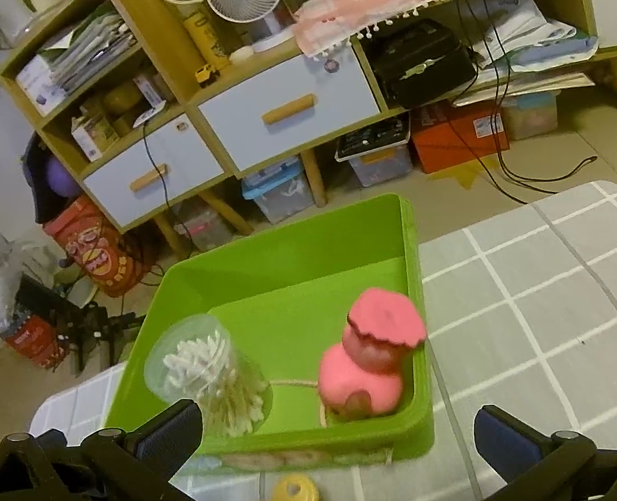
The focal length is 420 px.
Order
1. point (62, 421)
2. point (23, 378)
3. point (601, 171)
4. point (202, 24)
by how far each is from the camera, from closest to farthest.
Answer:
1. point (62, 421)
2. point (601, 171)
3. point (202, 24)
4. point (23, 378)

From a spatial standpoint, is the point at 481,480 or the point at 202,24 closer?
the point at 481,480

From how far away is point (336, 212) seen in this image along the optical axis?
1.167ft

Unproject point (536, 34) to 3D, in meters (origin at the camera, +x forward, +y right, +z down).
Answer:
(0.756, 0.484, -0.501)

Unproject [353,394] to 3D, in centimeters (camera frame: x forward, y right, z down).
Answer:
(22.6, 2.5, 8.0)

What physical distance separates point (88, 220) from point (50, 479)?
1.257 meters

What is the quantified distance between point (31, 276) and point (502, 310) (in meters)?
1.414

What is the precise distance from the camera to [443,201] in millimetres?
910

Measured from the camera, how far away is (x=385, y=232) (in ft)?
1.184

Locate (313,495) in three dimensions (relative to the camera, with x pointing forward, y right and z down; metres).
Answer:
(0.204, 0.001, 0.133)

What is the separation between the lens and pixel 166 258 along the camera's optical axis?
1.282m

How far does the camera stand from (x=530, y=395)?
0.743 feet

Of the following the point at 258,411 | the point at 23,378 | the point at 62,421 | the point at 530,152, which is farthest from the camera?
the point at 23,378

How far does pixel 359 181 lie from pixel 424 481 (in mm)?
910

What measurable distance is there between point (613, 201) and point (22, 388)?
69.48 inches

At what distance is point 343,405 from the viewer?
228mm

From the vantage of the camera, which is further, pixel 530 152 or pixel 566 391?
pixel 530 152

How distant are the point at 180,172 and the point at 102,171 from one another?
0.218 meters

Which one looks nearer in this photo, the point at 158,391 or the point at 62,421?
the point at 158,391

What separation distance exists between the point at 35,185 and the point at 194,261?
0.949 meters

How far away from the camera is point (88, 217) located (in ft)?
3.763

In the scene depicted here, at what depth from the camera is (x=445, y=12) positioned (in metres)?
0.874

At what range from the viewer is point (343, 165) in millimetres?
1117
